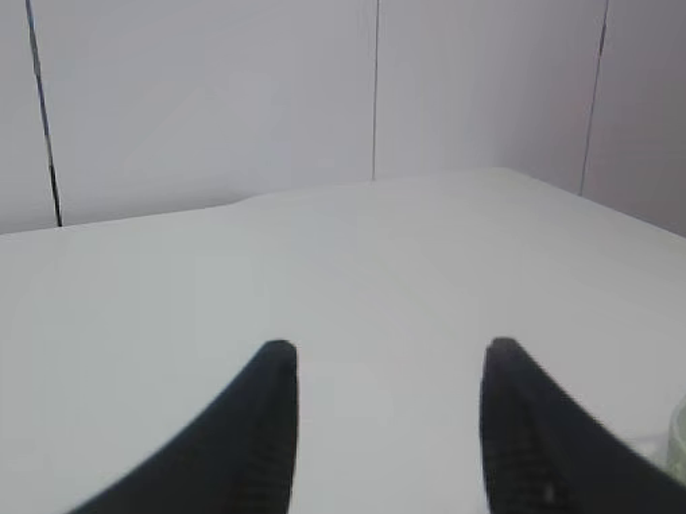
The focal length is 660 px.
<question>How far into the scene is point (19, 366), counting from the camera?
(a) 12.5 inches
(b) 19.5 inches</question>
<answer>b</answer>
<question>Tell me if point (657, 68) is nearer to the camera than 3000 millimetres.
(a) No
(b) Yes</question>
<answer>b</answer>
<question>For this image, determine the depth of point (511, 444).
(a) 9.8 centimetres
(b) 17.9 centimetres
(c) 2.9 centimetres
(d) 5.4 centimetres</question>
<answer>a</answer>
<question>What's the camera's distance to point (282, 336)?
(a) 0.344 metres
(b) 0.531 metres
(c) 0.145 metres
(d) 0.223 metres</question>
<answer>b</answer>
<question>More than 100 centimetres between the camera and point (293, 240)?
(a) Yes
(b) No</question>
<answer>b</answer>
